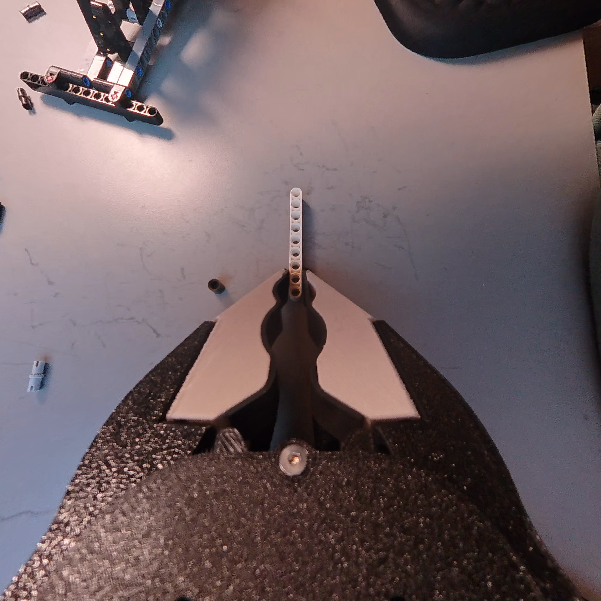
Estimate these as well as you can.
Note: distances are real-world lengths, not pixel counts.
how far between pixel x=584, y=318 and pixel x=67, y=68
~39.2cm

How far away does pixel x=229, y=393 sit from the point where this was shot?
~7.0cm

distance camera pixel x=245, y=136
~17.7cm

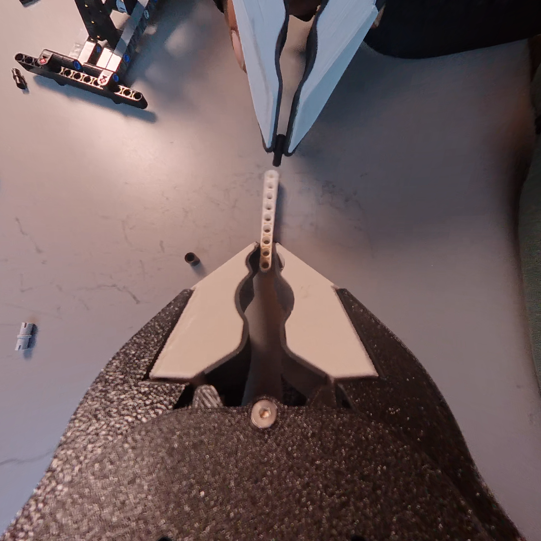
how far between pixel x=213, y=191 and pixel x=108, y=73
~11.2cm

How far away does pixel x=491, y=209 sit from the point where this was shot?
~16.3cm

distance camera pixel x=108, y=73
~16.2cm

